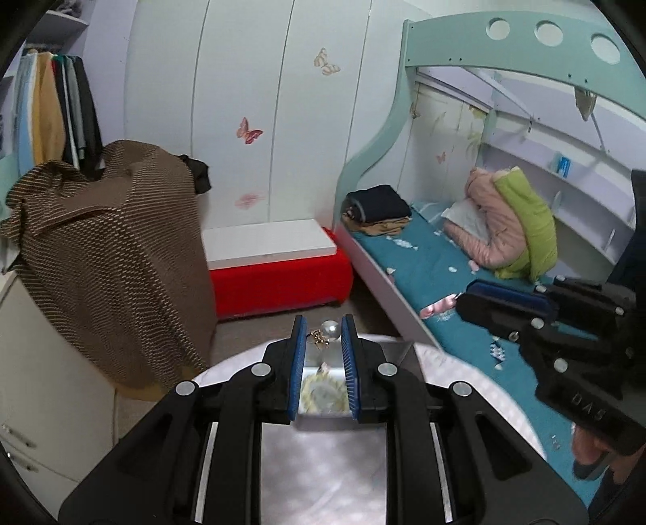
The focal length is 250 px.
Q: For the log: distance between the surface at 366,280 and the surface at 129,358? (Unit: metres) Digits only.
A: 1.032
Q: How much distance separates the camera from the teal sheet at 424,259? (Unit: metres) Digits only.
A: 1.117
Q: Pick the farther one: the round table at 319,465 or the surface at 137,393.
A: surface at 137,393
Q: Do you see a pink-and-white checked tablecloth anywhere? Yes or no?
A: No
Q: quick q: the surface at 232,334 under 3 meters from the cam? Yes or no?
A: Yes
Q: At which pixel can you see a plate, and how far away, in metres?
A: Not in view
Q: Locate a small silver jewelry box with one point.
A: 394,350
